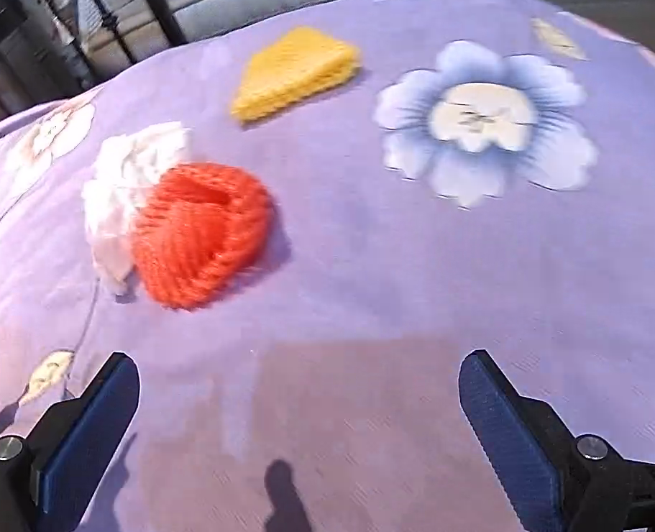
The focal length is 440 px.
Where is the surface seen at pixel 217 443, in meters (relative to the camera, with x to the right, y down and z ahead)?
(-0.048, 0.080, 0.183)

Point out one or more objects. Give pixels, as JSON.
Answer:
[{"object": "orange net", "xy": [202, 232]}]

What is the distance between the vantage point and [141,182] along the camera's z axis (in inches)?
10.37

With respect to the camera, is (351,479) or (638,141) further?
(638,141)

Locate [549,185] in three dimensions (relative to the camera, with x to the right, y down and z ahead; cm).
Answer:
(11.8, -4.1, 21.1)

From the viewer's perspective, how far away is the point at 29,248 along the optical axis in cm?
32.1

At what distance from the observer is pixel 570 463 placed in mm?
69

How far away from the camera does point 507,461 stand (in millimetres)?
83

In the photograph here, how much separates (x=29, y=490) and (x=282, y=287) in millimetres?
174

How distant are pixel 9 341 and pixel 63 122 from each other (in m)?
0.274

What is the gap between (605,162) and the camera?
0.205 m

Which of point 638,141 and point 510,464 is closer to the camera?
point 510,464

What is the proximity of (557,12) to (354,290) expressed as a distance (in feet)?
0.947

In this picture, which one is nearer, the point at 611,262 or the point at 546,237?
the point at 611,262

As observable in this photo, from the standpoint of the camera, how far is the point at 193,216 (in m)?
0.223

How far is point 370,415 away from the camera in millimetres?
175

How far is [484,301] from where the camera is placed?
190mm

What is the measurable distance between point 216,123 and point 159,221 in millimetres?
132
